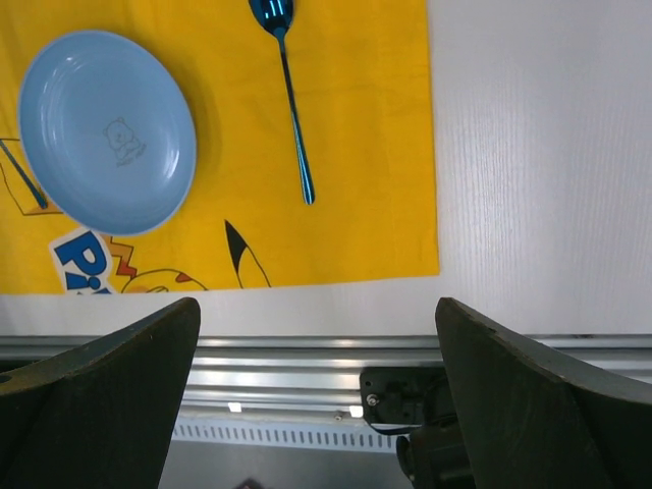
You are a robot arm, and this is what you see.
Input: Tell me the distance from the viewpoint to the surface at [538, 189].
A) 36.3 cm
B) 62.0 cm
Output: A)
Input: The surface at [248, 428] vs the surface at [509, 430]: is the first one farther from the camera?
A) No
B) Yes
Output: B)
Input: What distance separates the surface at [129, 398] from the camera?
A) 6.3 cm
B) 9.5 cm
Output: B)
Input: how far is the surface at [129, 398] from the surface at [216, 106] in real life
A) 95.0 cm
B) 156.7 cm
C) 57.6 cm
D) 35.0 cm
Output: D)
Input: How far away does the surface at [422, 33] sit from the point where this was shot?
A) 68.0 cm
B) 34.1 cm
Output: B)
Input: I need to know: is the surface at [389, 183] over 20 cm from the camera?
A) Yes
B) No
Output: A)
